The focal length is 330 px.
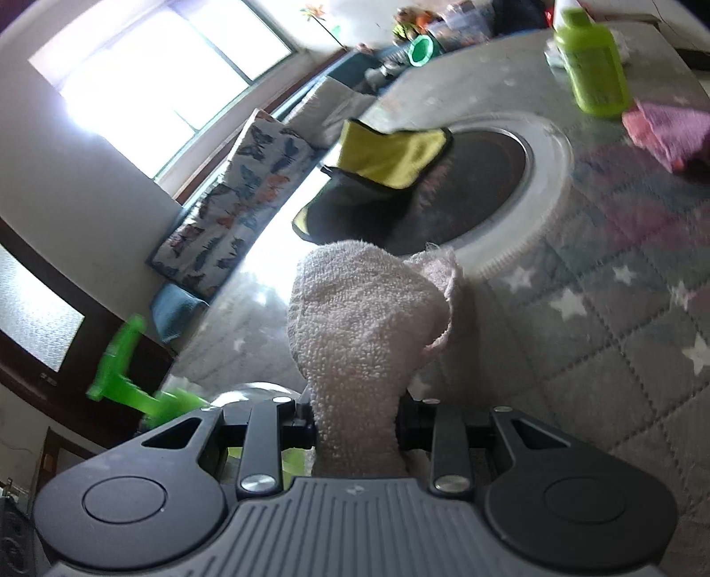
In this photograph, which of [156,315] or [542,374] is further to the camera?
[156,315]

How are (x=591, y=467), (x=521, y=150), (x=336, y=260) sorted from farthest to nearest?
1. (x=521, y=150)
2. (x=336, y=260)
3. (x=591, y=467)

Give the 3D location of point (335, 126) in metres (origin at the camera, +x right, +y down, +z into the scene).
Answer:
(-0.119, -1.122, 1.821)

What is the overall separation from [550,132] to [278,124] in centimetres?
189.8

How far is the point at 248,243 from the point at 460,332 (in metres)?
1.521

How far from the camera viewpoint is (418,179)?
372mm

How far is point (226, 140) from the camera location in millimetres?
2131

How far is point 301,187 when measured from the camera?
23.58 inches

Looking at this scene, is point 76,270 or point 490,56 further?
point 76,270

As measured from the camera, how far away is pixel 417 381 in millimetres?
217

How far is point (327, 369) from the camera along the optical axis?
0.350 feet

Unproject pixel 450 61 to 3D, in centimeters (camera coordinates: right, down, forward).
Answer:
(23.1, -59.7, 61.1)

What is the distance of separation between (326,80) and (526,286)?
2307 mm

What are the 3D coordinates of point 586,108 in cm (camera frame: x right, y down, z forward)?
(24.7, -21.3, 23.8)

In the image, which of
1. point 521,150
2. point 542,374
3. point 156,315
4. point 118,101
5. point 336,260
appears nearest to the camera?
point 336,260

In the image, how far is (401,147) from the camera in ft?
1.436

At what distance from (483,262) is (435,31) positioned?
2320 mm

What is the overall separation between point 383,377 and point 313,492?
0.171ft

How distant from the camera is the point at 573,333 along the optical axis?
164 mm

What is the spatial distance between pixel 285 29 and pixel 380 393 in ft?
11.714

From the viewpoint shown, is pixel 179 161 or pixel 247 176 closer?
pixel 247 176

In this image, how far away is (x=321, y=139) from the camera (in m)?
1.851

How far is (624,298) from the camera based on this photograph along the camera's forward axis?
0.495 feet
